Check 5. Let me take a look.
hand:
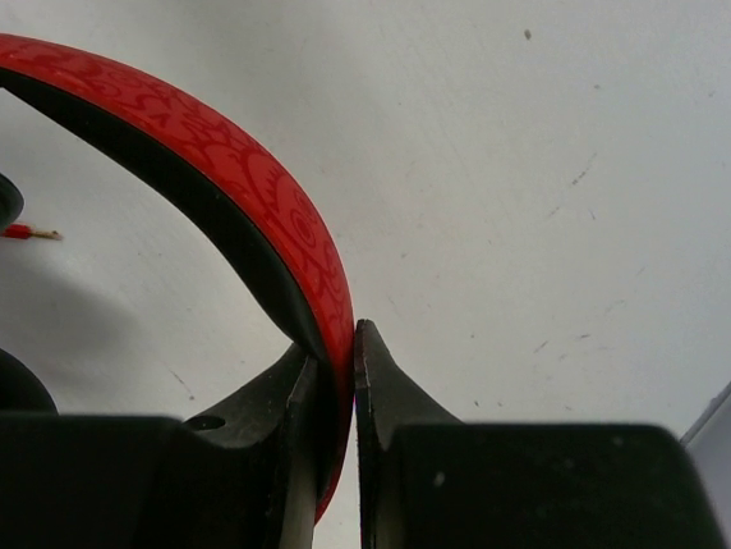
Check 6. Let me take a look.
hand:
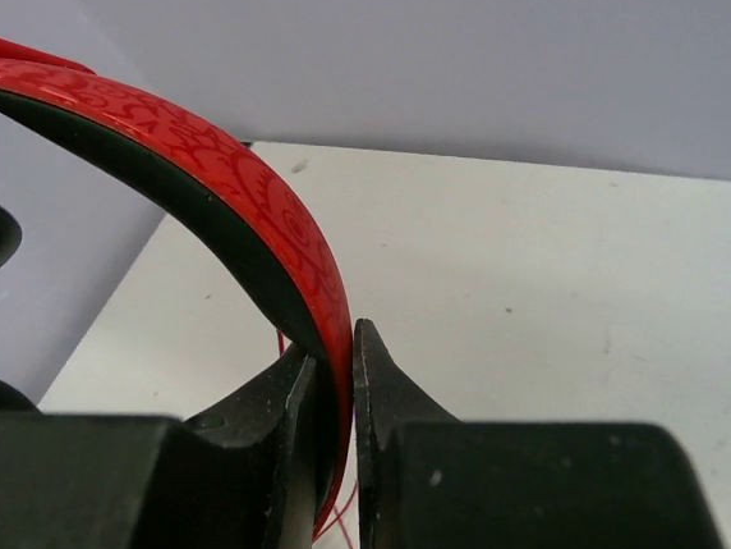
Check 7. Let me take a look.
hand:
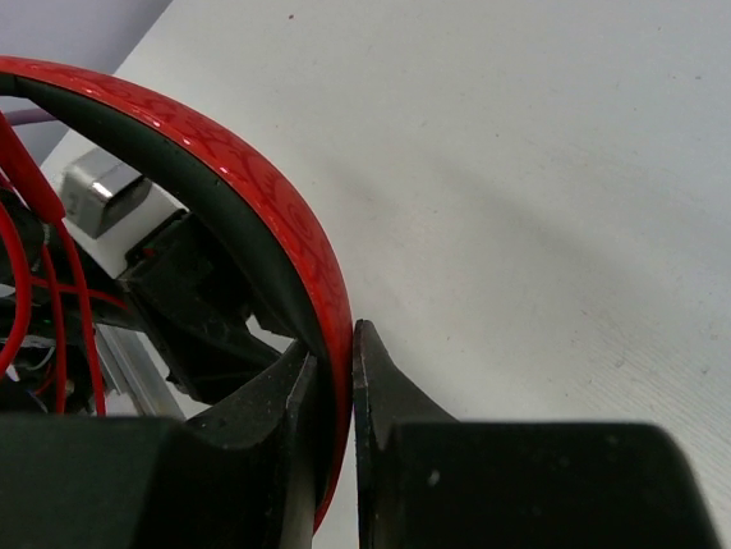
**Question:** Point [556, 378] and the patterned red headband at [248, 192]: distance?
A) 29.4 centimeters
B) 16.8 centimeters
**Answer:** A)

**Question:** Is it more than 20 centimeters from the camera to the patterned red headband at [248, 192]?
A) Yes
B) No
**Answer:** B)

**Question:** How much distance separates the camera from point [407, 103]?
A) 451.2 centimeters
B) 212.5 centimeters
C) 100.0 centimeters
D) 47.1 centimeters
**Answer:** D)

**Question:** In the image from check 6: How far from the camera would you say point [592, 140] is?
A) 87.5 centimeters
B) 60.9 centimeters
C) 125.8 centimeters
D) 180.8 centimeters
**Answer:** B)

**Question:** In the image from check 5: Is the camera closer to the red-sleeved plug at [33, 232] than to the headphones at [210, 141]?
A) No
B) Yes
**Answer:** A)

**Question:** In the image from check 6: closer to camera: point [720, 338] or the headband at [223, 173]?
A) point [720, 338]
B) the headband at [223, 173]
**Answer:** B)

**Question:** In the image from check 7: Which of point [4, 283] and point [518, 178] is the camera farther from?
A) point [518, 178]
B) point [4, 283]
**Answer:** A)

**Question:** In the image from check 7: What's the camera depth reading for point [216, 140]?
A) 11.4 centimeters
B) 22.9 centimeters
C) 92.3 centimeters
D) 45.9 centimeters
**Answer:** A)

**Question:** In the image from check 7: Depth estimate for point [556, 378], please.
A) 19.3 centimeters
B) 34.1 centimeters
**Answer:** B)

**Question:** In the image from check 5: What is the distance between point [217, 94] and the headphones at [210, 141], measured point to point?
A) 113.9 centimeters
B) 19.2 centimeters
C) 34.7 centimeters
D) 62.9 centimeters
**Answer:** B)

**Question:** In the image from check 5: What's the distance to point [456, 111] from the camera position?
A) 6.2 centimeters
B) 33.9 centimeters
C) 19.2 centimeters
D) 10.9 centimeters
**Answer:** B)

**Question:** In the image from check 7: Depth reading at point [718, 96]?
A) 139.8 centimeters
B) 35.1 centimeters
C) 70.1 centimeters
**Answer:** B)

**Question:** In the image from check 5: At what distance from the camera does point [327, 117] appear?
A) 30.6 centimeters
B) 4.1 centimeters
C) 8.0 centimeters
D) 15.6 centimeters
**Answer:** A)

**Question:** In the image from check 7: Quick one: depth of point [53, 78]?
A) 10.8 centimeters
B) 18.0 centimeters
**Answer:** A)

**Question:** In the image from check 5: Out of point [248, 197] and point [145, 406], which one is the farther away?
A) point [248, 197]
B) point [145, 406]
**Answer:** B)

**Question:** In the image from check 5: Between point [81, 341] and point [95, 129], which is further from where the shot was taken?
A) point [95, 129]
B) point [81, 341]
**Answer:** B)

